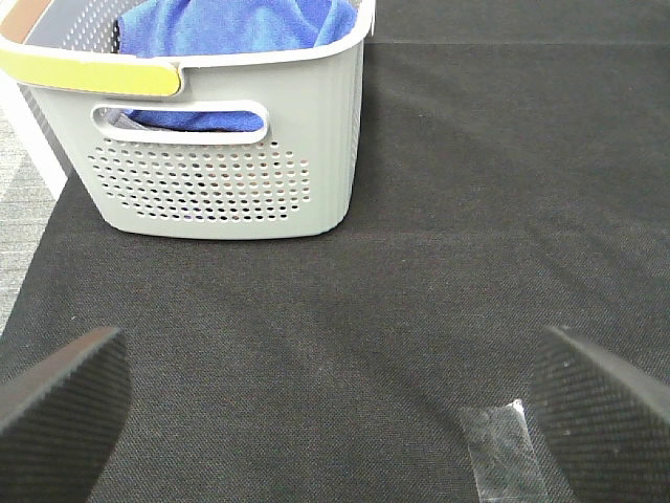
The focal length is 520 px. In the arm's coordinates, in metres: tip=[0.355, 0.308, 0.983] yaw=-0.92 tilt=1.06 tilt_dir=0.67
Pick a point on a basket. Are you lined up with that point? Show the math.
Basket: at (220, 168)
Where the gripper would land if lowered straight down: below the image
Gap right in the image ≈ -0.092 m
Gap up in the image ≈ 0.246 m
Image right, in the arm's axes = (cos(yaw), sin(yaw)) = (cos(-0.92), sin(-0.92)) = (0.606, -0.796)
Image up, in the arm's axes = (-sin(yaw), cos(yaw)) = (0.796, 0.606)
Move = gap right * image right + gap up * image up = -0.092 * (0.606, -0.796) + 0.246 * (0.796, 0.606) = (0.140, 0.222) m
New position = tip + move = (0.355, 0.308) + (0.140, 0.222) = (0.495, 0.530) m
Length of the move = sqrt(0.140^2 + 0.222^2) = 0.262 m
Lined up (within 0.02 m)? 0.262 >= 0.02, so no
